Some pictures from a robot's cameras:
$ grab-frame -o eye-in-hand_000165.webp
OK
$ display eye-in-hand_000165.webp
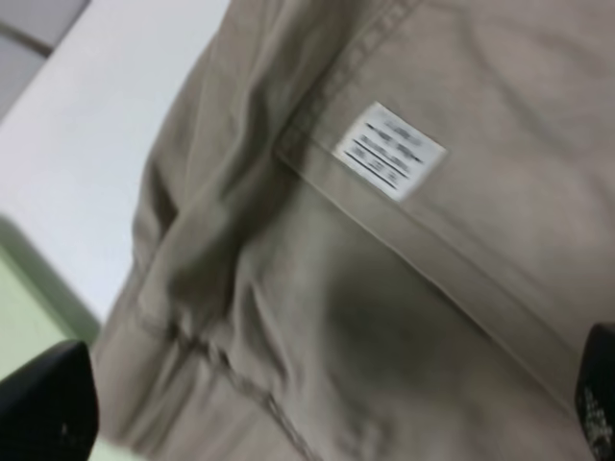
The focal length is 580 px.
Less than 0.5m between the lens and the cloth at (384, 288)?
yep
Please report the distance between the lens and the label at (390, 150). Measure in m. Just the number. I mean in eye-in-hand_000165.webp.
0.218
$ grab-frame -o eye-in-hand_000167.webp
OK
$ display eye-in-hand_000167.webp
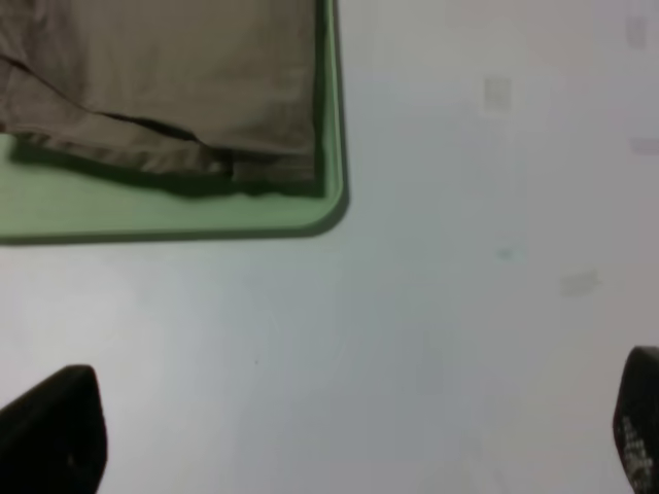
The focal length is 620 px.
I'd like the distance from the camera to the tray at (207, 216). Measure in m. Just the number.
0.433
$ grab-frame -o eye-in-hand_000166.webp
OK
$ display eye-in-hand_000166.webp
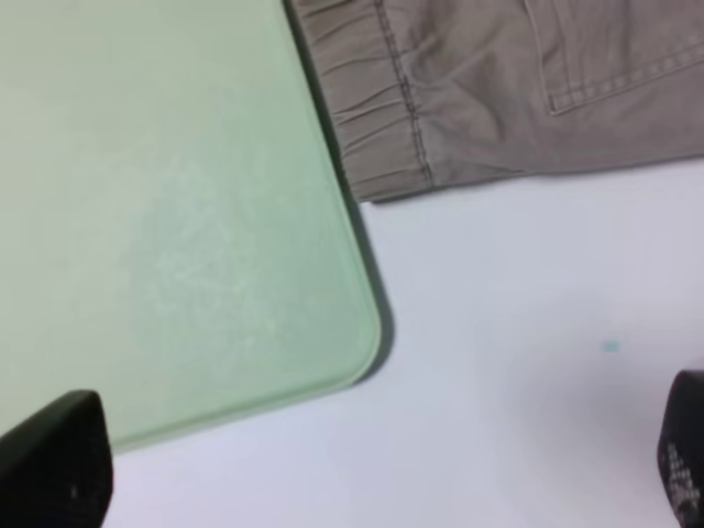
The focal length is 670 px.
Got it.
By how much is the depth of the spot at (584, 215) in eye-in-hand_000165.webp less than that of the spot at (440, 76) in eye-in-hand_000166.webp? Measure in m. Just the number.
0.156
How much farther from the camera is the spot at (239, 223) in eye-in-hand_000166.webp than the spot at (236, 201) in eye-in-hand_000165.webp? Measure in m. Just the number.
0.161
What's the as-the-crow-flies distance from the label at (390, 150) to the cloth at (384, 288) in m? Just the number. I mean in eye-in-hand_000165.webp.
0.052
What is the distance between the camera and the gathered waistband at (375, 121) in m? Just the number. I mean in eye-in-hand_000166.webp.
0.354
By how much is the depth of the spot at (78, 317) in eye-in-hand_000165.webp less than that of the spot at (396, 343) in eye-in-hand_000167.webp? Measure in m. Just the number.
0.150
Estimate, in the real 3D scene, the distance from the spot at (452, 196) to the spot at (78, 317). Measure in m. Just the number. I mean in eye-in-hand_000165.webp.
0.169
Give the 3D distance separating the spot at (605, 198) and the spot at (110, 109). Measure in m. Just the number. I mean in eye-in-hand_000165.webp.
0.209
